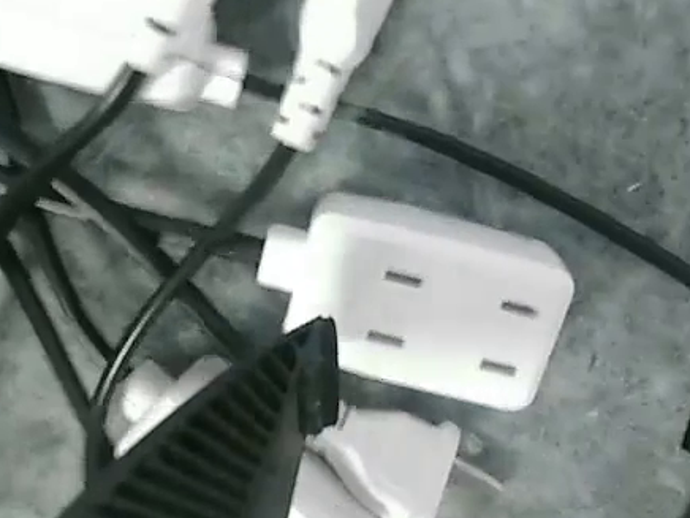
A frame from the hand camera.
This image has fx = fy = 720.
<question>please estimate depth for point (342, 479)
(in mm) Answer in a sentence.</question>
<answer>It's about 152 millimeters away.</answer>
<question>How far from the loose plug located at (390, 468) is point (662, 285) (mm)? Tell me briefly.</question>
<answer>About 69 millimeters, straight-line.</answer>
<question>Estimate the distance that separates point (342, 479) and point (15, 181). (in mm) Tell me briefly.</question>
<answer>Looks like 87 millimeters.</answer>
<question>The loose plug located at (390, 468) — depth (mm)? Answer in a sentence.</question>
<answer>It's 149 millimeters away.</answer>
<question>I'd like the distance from the camera to point (238, 51). (in mm) Tell me briefly.</question>
<answer>Estimated at 134 millimeters.</answer>
<question>Depth of point (7, 368) from the viewer (mm)? Answer in a sentence.</question>
<answer>The camera is 168 millimeters from point (7, 368).</answer>
<question>What's the range from the camera to point (413, 316) (mm)? Tell me briefly.</question>
<answer>Maybe 136 millimeters.</answer>
<question>What's the range from the camera to point (662, 285) (mm)? Tell me briefly.</question>
<answer>152 millimeters, roughly.</answer>
